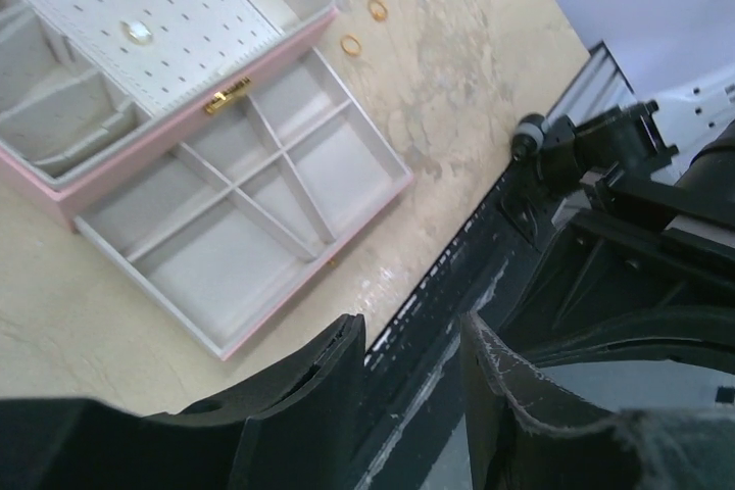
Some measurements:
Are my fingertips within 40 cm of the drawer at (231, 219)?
yes
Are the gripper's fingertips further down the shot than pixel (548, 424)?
no
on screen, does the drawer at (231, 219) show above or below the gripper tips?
above
